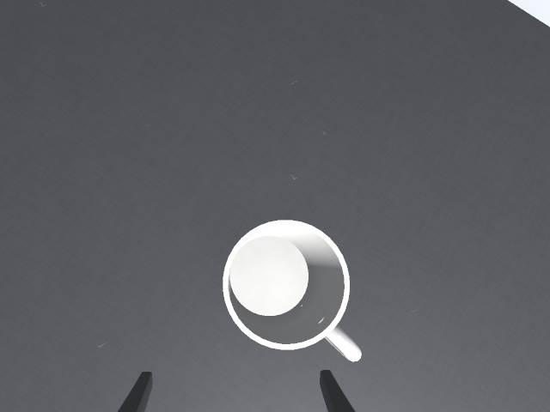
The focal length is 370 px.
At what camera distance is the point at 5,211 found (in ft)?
0.951

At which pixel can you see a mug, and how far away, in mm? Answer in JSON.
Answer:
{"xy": [289, 287], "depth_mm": 304}

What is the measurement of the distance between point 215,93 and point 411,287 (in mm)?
237

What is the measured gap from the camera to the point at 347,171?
328 millimetres

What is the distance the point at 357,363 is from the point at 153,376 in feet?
0.539

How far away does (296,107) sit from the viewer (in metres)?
0.331

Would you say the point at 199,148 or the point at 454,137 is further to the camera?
the point at 454,137

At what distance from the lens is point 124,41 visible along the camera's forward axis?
0.322m

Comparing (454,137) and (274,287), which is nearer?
(274,287)

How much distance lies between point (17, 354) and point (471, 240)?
38.4 centimetres

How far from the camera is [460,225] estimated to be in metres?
0.333

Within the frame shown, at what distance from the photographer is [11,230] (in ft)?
0.946

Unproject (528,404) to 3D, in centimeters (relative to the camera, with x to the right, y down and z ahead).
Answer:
(20.4, 16.1, 31.7)

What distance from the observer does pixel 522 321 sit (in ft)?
1.072

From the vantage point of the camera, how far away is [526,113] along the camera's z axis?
0.355m

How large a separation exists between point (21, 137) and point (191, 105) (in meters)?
0.146

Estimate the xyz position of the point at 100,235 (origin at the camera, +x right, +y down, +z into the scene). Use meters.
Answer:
(-0.145, 0.024, 0.296)
